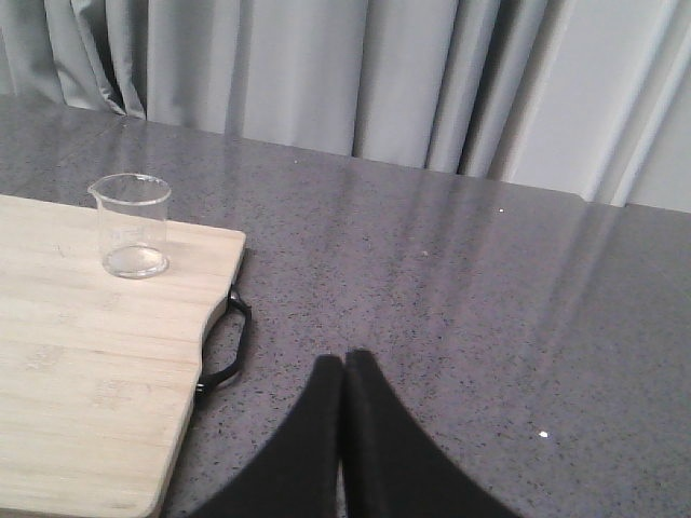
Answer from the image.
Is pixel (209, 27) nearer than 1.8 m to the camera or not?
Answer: Yes.
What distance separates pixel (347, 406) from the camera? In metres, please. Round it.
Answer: 0.09 m from the camera.
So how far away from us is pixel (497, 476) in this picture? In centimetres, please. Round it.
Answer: Around 31 cm.
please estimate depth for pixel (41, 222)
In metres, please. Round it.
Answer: About 0.42 m.
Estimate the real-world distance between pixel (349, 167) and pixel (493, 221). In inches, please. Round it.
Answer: Estimated: 8 in.
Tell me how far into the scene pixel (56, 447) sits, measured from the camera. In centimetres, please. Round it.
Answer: It's roughly 25 cm from the lens.
